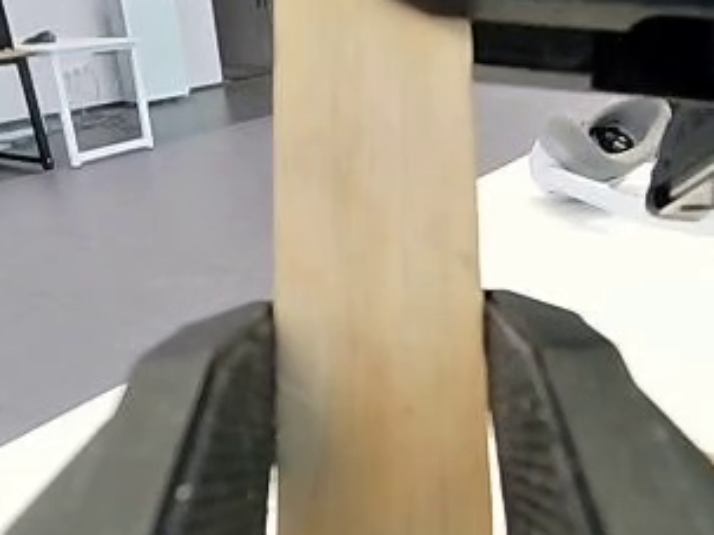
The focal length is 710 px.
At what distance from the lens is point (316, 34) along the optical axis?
0.095 metres

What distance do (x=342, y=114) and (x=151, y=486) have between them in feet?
0.176

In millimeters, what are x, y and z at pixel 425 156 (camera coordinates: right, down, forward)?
(9, -14, 94)

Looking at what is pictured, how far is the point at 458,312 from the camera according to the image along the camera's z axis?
0.093 metres

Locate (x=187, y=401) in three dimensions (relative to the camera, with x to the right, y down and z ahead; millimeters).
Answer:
(-17, 13, 71)

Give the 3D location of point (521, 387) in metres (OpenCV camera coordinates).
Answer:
(0.018, 0.013, 0.076)

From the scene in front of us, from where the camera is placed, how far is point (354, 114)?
9.4 centimetres

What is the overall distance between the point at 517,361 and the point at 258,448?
1.27 inches

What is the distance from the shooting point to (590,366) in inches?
2.91

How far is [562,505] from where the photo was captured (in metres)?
0.062

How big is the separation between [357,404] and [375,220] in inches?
0.95

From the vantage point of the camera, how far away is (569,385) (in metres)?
0.071

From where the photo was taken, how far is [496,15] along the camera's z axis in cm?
9.7

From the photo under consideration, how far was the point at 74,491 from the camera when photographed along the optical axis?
61 millimetres

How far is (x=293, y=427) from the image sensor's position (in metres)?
0.091
